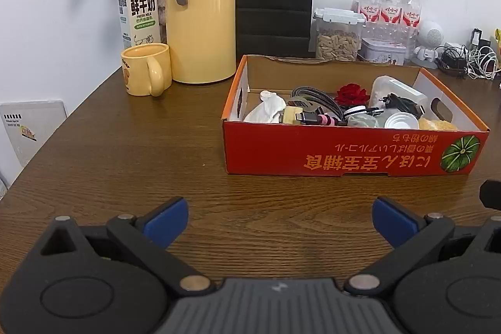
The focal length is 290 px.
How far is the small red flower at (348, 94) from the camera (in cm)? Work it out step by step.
Actual size ≈ 4.8 cm
Opposite edges: (337, 94), (367, 94)
Size in pixels = 367 - 337 = 30 px
Depth = focal length × actual size / size in pixels = 290 × 4.8 / 30 = 46.4 cm
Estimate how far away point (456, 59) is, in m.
0.713
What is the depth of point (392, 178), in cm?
32.7
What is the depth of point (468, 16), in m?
0.722
